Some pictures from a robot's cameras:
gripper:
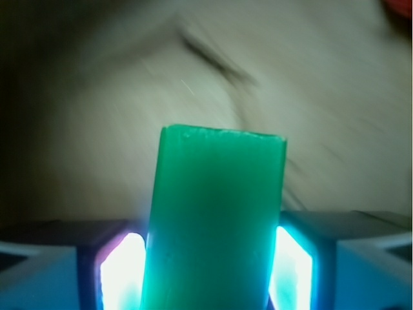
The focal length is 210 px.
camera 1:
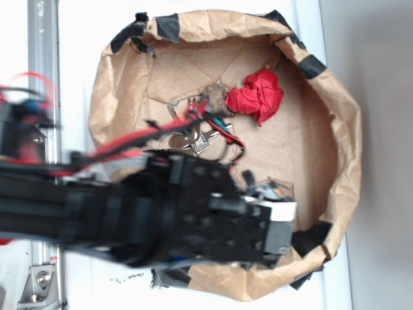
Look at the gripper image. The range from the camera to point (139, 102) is 7.2 cm.
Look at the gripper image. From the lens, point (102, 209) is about 7.0 cm away.
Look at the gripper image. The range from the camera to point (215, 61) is 7.2 cm.
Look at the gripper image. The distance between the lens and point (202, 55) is 7.3 cm.
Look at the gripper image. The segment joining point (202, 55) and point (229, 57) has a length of 0.9 cm.
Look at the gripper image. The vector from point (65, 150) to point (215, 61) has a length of 6.0 cm.
